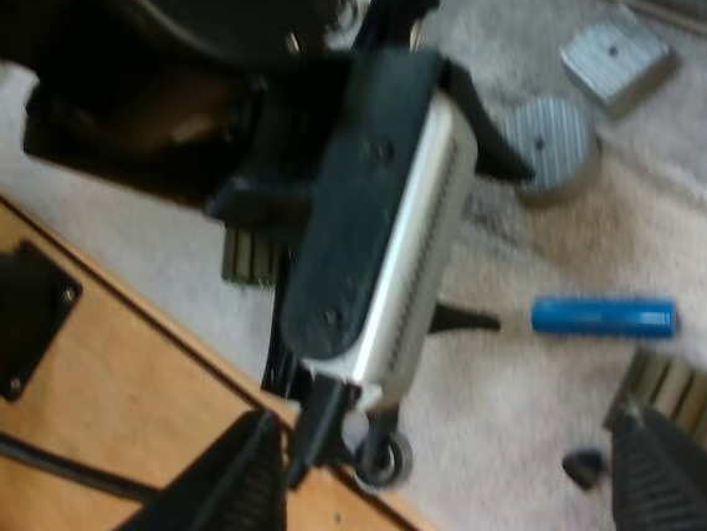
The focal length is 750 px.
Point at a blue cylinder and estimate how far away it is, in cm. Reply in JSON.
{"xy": [559, 316], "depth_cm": 36.1}
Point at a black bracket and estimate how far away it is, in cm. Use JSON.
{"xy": [40, 295], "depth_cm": 50.8}
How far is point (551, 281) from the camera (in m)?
0.38
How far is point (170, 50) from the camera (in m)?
0.16
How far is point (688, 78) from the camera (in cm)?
38.2
